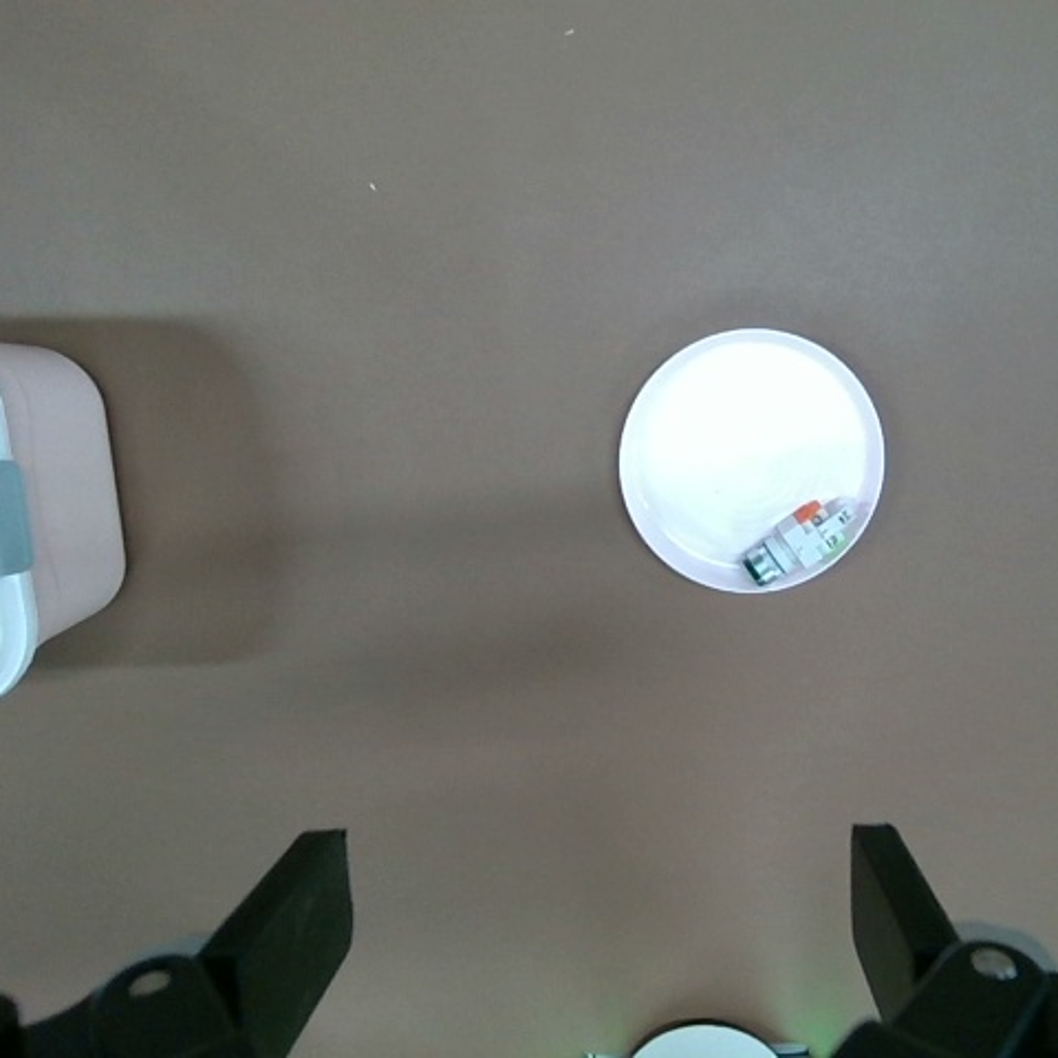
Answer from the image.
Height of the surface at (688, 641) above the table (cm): 0
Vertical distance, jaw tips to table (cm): 46
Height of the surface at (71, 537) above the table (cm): 7
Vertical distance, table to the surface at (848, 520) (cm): 2
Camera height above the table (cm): 61
